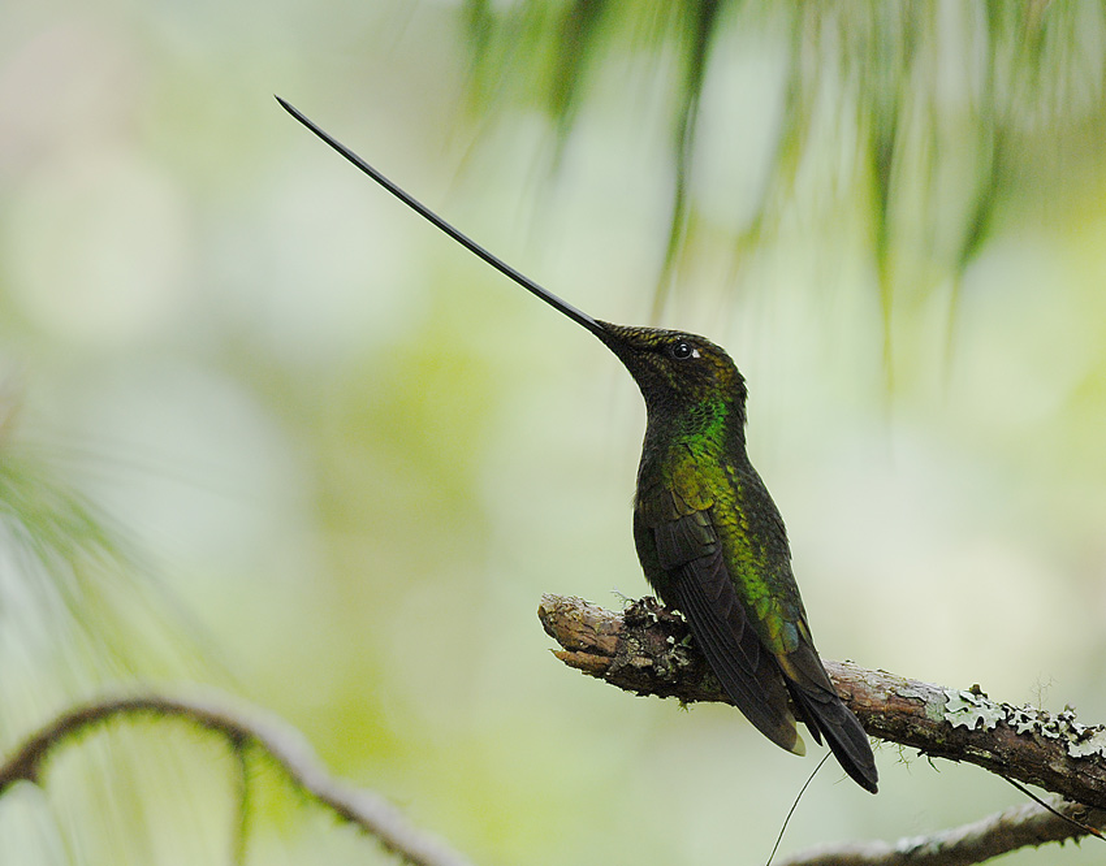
From where the picture was taken, the hummingbird near (708, 523) is about 12.8 inches away.
